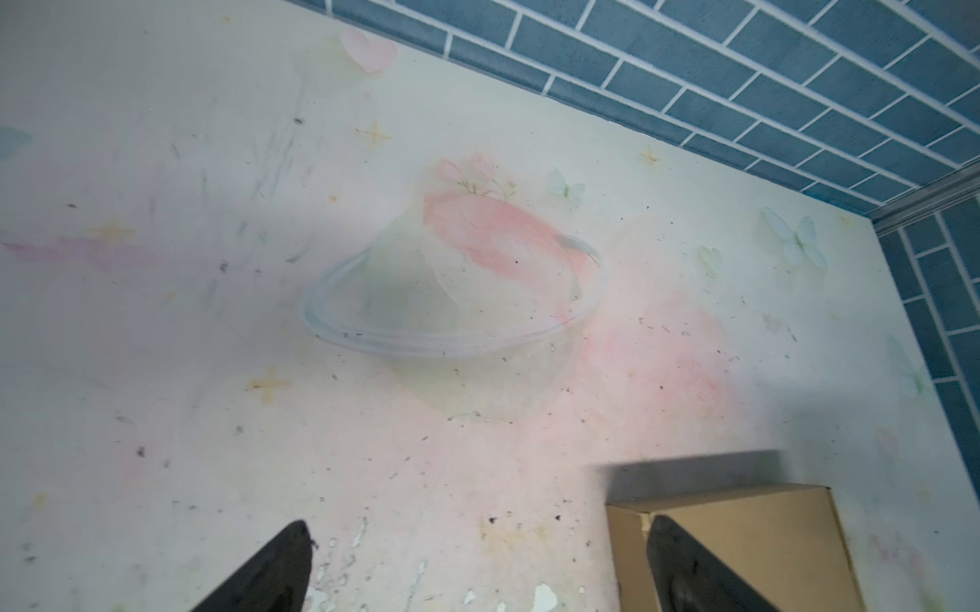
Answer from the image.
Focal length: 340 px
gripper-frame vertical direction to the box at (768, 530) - down
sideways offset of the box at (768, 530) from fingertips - right 23.1cm
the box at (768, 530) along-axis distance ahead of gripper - 11.2cm
